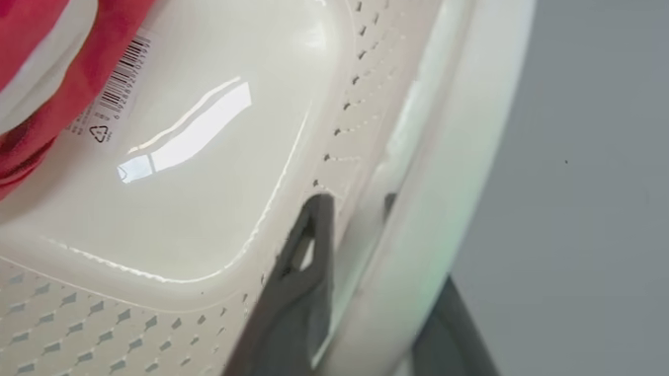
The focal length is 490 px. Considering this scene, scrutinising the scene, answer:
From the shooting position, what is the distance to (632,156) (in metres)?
0.379

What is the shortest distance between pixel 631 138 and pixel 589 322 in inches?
5.87

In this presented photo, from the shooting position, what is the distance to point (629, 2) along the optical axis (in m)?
0.384

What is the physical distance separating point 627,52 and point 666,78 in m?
0.039

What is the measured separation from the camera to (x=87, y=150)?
0.910ft

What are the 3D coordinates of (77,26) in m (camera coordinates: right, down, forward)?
(-0.117, -0.074, 0.223)

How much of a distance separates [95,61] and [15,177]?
7.3 centimetres

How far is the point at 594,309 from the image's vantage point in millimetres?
371

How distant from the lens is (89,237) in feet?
0.876

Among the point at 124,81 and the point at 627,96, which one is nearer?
the point at 124,81

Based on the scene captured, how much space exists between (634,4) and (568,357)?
0.287 m

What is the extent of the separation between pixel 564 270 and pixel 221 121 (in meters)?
0.279

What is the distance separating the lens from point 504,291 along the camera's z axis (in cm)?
37.1

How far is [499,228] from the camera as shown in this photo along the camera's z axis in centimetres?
37.6

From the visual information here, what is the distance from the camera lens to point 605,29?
0.383m

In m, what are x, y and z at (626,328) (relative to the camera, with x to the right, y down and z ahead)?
(0.225, 0.109, 0.371)

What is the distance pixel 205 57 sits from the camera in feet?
0.934

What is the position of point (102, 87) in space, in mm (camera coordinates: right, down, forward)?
(-129, -56, 272)

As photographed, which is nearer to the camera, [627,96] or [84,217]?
[84,217]

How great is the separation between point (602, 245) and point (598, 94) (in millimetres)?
120
